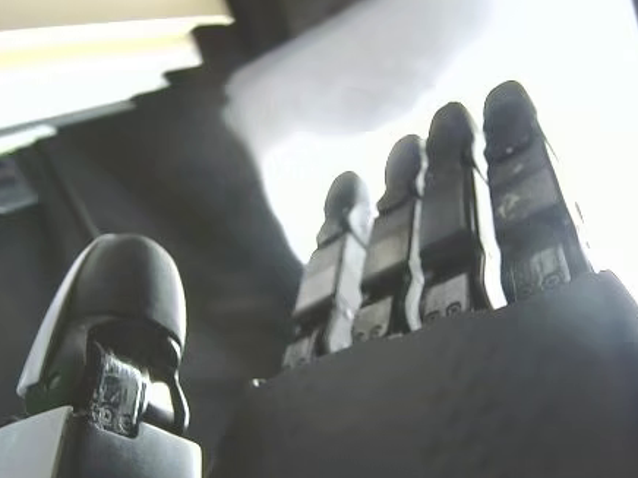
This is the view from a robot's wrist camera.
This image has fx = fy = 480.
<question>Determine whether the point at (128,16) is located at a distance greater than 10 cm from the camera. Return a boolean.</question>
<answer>True</answer>
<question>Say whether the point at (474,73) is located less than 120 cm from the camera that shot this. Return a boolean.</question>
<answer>True</answer>
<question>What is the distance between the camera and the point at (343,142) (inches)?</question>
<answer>I'd say 32.0 in.</answer>
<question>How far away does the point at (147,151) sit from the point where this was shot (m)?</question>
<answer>1.004 m.</answer>
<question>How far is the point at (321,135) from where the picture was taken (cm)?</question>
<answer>The camera is 82.5 cm from the point at (321,135).</answer>
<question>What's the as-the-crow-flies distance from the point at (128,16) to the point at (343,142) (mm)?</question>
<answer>approx 615 mm</answer>
